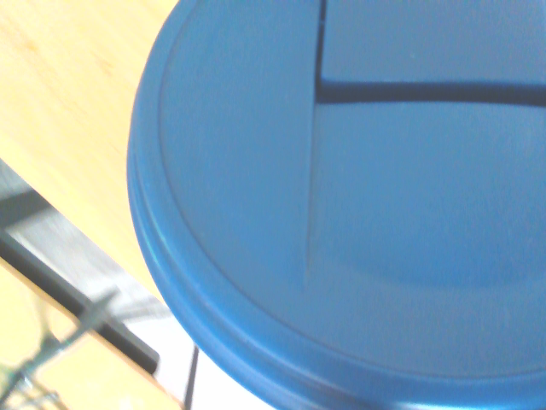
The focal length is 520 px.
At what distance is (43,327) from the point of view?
56.9 cm

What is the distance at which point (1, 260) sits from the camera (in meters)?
0.547

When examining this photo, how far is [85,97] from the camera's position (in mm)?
335

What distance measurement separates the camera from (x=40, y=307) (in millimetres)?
565

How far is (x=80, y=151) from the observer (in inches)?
13.65

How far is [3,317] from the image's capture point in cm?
56.7

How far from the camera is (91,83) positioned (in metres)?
0.332

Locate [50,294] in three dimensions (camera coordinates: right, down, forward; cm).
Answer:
(-24.6, 10.3, 57.5)

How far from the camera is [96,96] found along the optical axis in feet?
1.098

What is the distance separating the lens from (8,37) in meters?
0.324

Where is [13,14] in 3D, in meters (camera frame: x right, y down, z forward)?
(-0.160, -0.114, 0.320)

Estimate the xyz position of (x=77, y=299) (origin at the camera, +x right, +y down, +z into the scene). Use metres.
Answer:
(-0.218, 0.110, 0.577)
